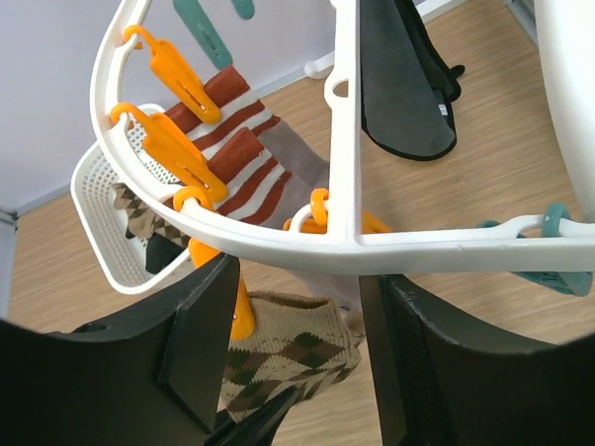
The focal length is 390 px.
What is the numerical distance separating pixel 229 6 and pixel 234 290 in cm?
60.8

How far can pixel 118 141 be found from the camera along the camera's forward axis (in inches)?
6.47

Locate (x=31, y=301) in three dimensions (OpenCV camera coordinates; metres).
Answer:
(-0.550, 0.162, 0.805)

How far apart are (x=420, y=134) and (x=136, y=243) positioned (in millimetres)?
532

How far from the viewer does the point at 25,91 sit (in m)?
0.677

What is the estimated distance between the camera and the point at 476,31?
618 millimetres

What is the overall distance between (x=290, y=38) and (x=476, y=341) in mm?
715

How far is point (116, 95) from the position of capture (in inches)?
7.01

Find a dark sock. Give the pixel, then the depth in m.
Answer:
(163, 253), 0.650 m

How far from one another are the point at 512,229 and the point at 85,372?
11.0 cm

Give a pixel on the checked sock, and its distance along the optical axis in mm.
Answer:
[294,356], 193 mm

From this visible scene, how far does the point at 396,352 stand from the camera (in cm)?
9.5

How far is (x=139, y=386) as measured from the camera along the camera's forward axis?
6.3 centimetres

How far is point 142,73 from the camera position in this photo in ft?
2.279

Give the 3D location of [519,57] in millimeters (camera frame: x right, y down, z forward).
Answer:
(339, -253, 575)

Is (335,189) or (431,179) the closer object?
(335,189)

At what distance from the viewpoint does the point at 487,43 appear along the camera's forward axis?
0.603 m

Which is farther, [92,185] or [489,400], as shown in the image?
[92,185]

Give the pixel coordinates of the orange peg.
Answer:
[239,312]

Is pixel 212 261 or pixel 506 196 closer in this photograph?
pixel 212 261
